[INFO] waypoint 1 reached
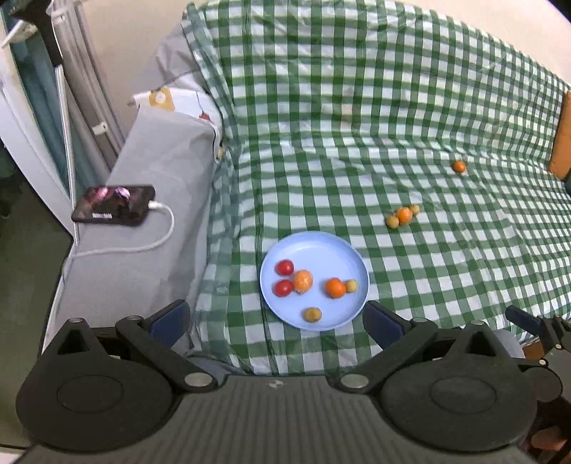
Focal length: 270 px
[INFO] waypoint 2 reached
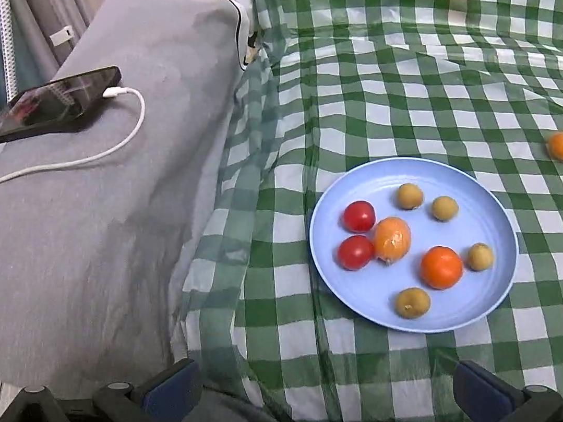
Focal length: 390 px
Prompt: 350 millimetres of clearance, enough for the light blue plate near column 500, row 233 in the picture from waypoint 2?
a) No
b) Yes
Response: b

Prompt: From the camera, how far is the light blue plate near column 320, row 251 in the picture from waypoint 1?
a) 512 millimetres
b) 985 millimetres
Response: a

